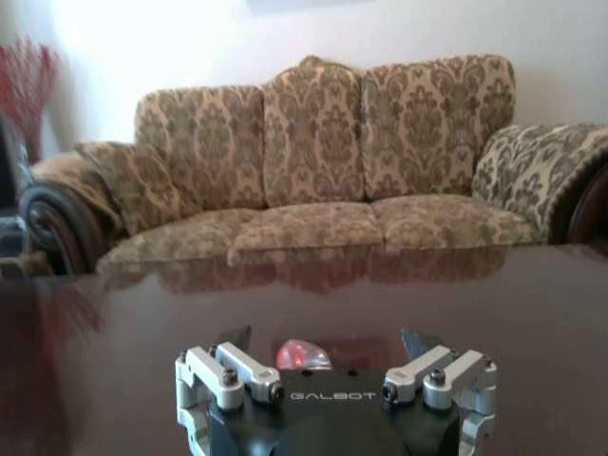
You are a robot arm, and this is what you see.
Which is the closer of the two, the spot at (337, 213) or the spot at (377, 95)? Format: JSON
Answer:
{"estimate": "spot at (337, 213)"}
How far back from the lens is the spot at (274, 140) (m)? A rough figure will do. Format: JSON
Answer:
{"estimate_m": 1.6}
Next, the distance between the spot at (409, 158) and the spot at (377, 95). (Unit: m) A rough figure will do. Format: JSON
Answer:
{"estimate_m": 0.3}
